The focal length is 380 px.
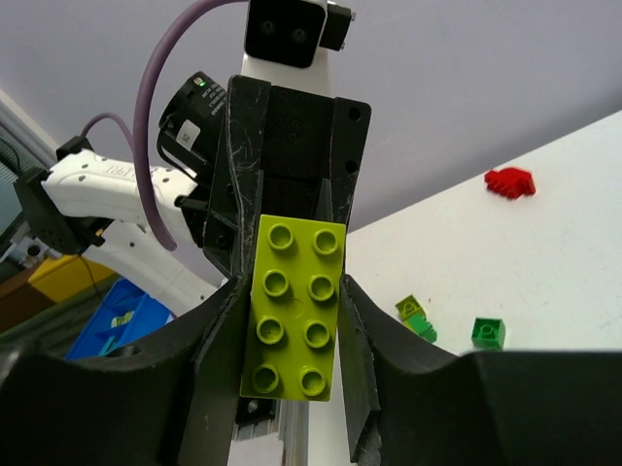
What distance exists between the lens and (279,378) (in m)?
0.131

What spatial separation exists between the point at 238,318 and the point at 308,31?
17.0cm

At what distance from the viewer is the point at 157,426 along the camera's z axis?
6.0 centimetres

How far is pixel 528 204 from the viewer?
60.6 cm

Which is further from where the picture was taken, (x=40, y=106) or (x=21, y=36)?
(x=40, y=106)

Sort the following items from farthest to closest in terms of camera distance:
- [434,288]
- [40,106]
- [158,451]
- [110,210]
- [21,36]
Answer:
[40,106] > [21,36] > [434,288] > [110,210] > [158,451]

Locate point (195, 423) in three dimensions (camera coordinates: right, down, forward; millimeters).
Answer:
(-23, 37, 76)

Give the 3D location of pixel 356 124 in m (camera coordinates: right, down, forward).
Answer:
(0.025, -0.064, 0.213)

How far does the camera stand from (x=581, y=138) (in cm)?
65.0

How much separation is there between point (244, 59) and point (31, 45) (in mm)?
633

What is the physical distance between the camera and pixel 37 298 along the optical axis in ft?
11.836

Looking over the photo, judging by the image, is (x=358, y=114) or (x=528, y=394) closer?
(x=528, y=394)

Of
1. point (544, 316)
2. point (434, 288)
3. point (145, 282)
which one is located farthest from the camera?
point (434, 288)

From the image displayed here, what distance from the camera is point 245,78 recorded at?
20.3 cm

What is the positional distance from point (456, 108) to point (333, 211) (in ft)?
1.990

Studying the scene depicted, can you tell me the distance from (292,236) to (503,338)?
428mm

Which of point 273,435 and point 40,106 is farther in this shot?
point 40,106

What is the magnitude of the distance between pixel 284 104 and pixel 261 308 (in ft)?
0.433

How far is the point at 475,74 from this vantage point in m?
0.657

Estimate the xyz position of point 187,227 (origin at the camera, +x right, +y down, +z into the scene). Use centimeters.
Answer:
(-11.8, -1.0, 36.1)

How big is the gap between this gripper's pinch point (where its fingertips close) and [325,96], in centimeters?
12.5

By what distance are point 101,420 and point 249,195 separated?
140mm

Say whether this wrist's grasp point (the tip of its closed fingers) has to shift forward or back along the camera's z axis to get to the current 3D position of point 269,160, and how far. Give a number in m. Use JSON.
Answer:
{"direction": "forward", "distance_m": 0.074}

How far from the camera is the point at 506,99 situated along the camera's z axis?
0.681 metres

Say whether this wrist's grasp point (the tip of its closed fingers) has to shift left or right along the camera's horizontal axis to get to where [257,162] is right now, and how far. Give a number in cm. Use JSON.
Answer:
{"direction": "left", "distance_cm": 2.1}

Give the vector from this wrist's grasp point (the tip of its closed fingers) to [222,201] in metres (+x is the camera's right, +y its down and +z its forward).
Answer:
(-0.044, -0.038, 0.065)

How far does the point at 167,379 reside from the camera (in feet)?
0.200
